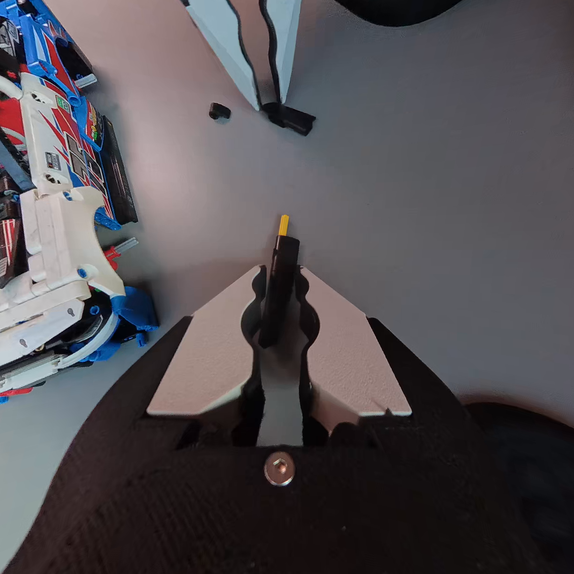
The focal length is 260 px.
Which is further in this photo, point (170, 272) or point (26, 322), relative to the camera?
point (170, 272)

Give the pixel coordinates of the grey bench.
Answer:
[439, 219]

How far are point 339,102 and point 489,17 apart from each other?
12.4 centimetres

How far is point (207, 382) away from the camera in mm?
70

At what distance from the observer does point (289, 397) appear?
0.471 feet

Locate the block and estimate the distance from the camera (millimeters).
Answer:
(291, 120), 184 millimeters

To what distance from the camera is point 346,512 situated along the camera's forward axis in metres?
0.04

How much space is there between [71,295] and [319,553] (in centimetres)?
14.2

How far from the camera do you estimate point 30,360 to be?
0.13 meters

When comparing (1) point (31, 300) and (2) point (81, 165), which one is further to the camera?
(2) point (81, 165)

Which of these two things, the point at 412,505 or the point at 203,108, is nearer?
the point at 412,505

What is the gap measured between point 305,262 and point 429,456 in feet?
0.40

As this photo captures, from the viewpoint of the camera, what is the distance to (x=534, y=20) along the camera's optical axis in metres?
0.19

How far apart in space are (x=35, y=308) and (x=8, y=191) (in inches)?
2.75

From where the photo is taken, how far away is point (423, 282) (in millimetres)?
152

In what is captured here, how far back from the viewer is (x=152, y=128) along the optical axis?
0.20m

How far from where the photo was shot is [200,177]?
18.7 centimetres

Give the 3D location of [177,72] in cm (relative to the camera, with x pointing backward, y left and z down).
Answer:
(-21.4, 9.0, -17.7)

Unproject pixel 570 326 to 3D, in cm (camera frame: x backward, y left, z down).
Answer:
(-13.9, -15.0, 2.1)

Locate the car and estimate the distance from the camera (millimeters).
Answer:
[52,219], 132 millimeters

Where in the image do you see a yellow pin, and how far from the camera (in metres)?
[283, 224], 0.164 metres
